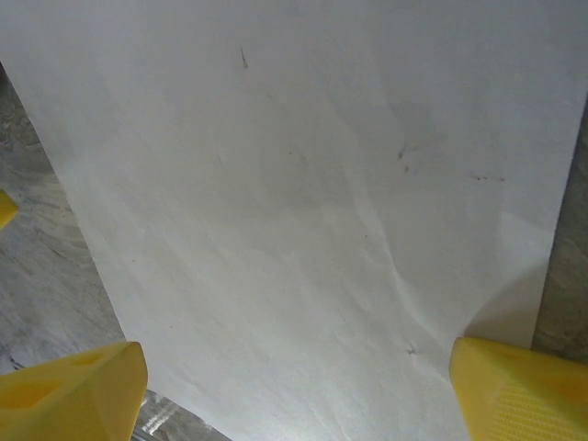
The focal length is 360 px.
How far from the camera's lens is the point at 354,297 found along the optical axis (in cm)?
10.5

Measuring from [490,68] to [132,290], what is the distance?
19.3cm

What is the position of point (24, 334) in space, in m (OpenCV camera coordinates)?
(-0.347, 0.146, 0.454)

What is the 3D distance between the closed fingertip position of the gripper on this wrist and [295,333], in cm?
3.6

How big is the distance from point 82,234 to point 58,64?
0.097m

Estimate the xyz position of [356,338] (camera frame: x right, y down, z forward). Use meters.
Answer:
(0.019, 0.037, 0.112)

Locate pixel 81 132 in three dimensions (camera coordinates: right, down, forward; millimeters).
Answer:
(-92, -38, 153)

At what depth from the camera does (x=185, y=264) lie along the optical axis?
0.498 feet

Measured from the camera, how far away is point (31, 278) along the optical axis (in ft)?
1.024

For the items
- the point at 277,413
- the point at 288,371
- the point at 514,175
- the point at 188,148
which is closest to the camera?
the point at 514,175

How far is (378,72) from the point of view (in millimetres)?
74

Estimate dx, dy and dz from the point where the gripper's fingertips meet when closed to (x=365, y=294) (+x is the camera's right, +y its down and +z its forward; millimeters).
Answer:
(19, -14, 9)

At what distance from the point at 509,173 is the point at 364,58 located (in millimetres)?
37

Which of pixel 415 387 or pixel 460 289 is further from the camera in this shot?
pixel 415 387

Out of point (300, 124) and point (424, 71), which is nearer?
point (424, 71)

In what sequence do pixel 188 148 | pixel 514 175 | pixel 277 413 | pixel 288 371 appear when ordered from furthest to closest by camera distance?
pixel 277 413 > pixel 288 371 > pixel 188 148 > pixel 514 175

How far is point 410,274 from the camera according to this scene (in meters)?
0.091

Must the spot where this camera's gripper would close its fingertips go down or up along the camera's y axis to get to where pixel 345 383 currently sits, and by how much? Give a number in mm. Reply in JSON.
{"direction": "down", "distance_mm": 22}

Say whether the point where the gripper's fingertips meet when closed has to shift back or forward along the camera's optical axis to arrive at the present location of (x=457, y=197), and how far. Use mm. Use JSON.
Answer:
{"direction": "back", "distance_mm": 17}

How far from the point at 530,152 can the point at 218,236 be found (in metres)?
0.098

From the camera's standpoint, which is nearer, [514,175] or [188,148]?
[514,175]

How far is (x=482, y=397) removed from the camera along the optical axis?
0.262 ft

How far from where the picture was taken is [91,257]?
209 millimetres

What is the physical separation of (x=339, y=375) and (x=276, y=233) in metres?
0.056

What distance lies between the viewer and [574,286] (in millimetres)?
71

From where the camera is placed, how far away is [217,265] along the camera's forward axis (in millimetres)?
139
